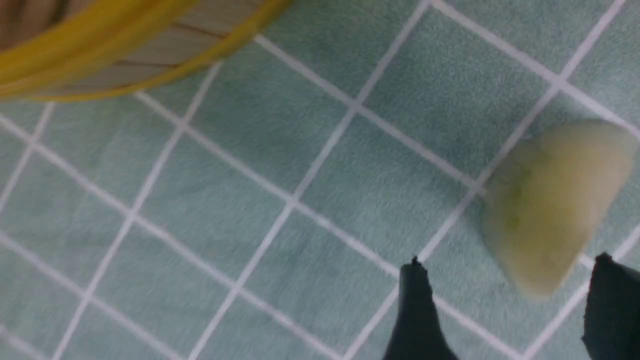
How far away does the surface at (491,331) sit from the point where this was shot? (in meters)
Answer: 0.159 m.
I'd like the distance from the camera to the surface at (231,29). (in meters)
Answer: 0.138 m.
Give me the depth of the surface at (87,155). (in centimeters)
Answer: 17.6 cm.
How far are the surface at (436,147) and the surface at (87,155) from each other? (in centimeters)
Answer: 13.2 cm.
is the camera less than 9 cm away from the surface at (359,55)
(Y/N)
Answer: N.
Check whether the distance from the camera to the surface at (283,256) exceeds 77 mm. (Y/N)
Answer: Y.
